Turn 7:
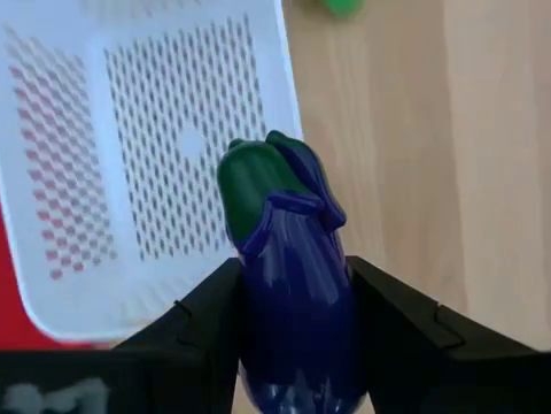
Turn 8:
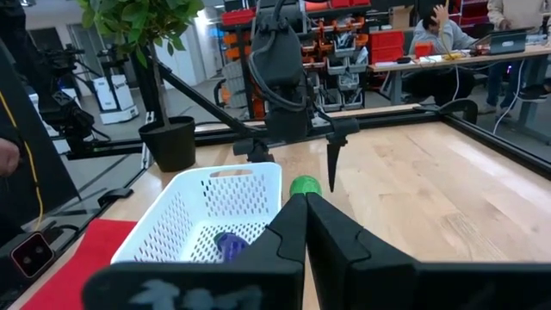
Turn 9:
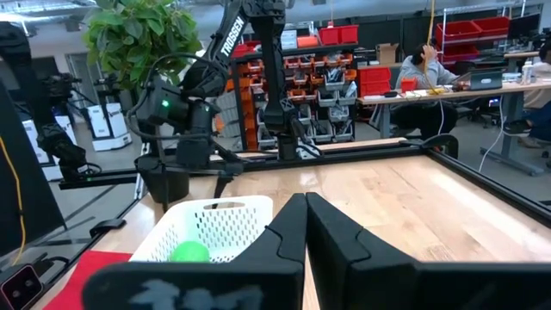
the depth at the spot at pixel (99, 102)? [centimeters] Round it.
343
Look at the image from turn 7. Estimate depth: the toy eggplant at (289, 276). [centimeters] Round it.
7
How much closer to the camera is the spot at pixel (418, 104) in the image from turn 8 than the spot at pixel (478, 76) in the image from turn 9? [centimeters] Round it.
130
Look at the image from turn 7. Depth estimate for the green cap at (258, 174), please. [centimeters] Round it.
7
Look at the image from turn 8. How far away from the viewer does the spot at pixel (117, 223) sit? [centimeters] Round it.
37
